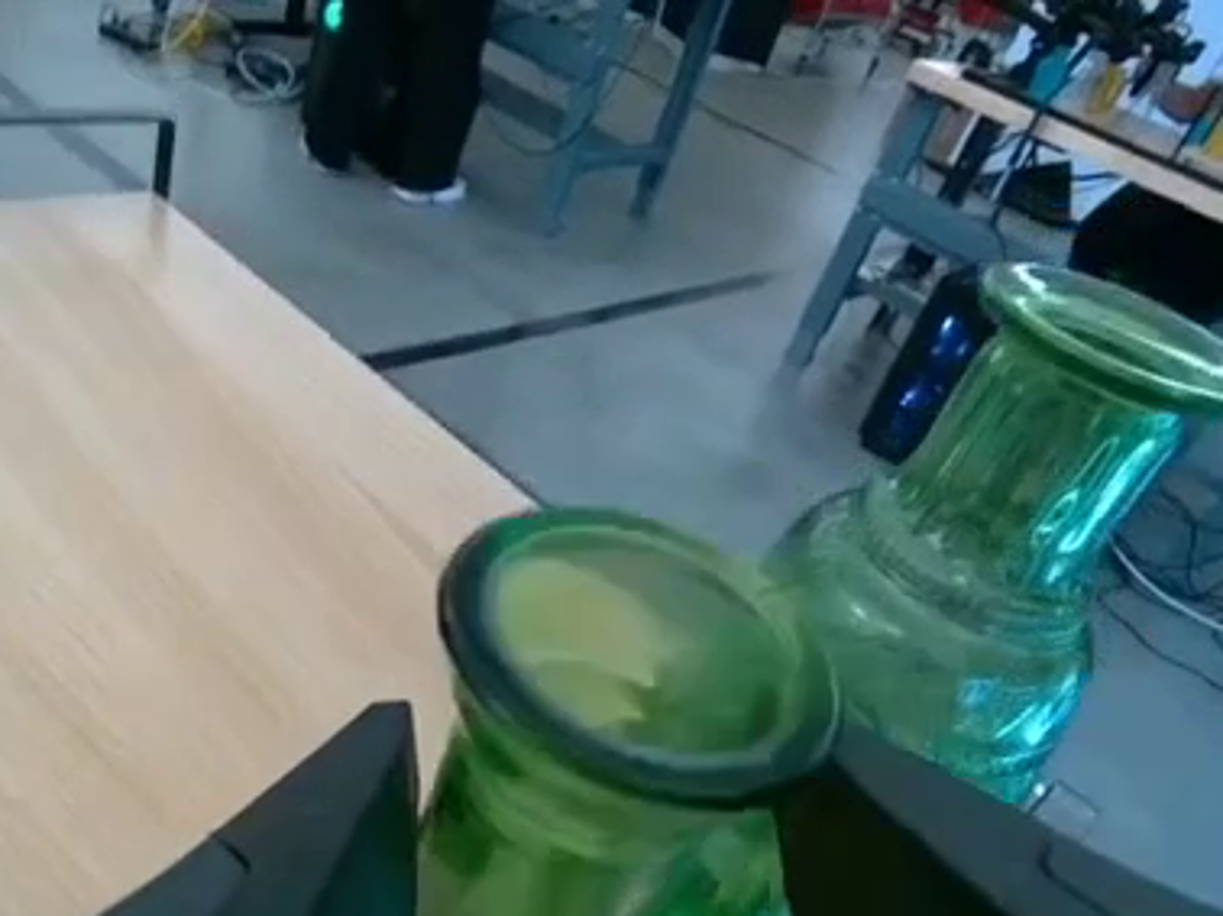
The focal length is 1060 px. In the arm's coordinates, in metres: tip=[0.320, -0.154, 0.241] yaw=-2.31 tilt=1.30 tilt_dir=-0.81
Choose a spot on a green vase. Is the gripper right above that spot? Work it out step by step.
Green vase: pixel (622, 661)
Where the gripper would land: (584, 761)
Gap right in the image ≈ -0.002 m
Gap up in the image ≈ -0.003 m
Image right, in the arm's axes = (cos(yaw), sin(yaw)) = (cos(-2.31), sin(-2.31)) = (-0.674, -0.739)
Image up, in the arm's axes = (-sin(yaw), cos(yaw)) = (0.739, -0.674)
Move = gap right * image right + gap up * image up = -0.002 * (-0.674, -0.739) + (-0.003) * (0.739, -0.674) = (-0.001, 0.004) m
Target = tip + move = (0.320, -0.154) + (-0.001, 0.004) = (0.319, -0.150) m
Length of the move = sqrt((-0.001)^2 + 0.004^2) = 0.004 m
Lined up (within 0.02 m)? 0.004 < 0.02, so yes
